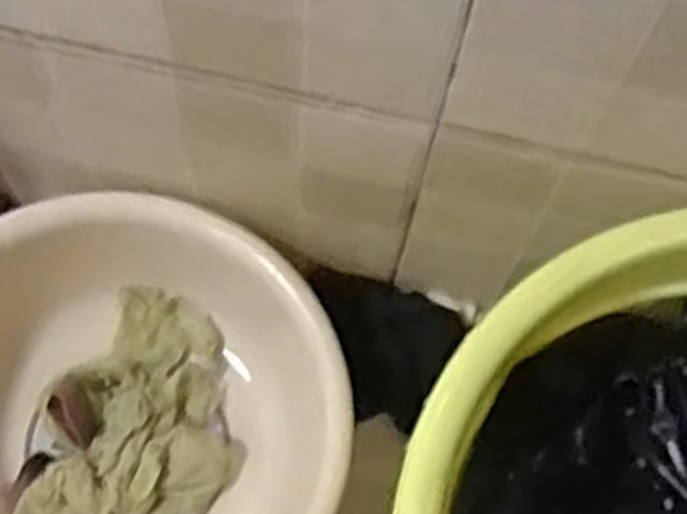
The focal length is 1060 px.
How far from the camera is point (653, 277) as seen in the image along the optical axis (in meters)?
0.54

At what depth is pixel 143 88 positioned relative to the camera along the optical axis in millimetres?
611

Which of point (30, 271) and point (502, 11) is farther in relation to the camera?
point (30, 271)

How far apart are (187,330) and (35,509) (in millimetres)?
174

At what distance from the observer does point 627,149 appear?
56.4 cm

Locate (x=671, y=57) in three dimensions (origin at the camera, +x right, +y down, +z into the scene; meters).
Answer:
(0.146, -0.089, 0.481)

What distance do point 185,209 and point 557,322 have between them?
0.954 ft

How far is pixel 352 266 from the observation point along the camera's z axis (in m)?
0.79

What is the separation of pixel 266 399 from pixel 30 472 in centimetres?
17.8

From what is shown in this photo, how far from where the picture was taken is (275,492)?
0.75 metres

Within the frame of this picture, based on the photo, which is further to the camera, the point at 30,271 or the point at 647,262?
the point at 30,271

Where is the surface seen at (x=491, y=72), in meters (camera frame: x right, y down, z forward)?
(0.073, -0.090, 0.526)

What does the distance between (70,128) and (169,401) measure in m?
0.21

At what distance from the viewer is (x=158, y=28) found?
0.55 metres

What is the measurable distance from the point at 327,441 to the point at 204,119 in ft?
0.74

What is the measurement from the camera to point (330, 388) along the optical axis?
701 millimetres

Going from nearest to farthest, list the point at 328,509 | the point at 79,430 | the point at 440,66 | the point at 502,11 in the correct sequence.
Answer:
the point at 502,11 → the point at 440,66 → the point at 328,509 → the point at 79,430

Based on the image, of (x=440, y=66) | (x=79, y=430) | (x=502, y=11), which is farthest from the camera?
(x=79, y=430)

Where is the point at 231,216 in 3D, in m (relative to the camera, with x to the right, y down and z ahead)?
(-0.078, -0.028, 0.740)

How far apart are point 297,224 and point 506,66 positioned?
255 millimetres

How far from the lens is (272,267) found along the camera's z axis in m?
0.72

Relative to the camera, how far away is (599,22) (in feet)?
1.55
